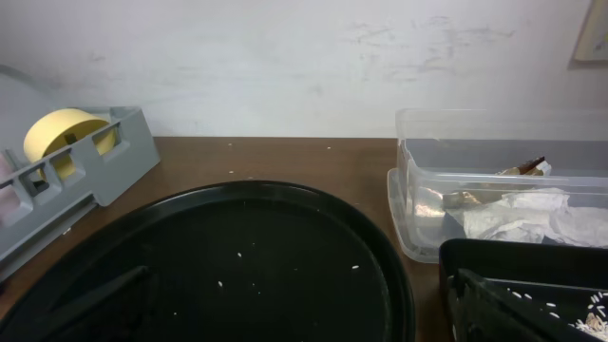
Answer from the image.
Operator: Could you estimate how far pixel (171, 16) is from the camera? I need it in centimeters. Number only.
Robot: 56.5
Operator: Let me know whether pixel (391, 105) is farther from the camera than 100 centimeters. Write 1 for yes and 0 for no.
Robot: 0
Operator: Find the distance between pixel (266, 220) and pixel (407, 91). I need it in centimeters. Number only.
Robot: 36.0
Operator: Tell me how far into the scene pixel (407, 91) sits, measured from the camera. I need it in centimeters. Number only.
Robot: 56.5
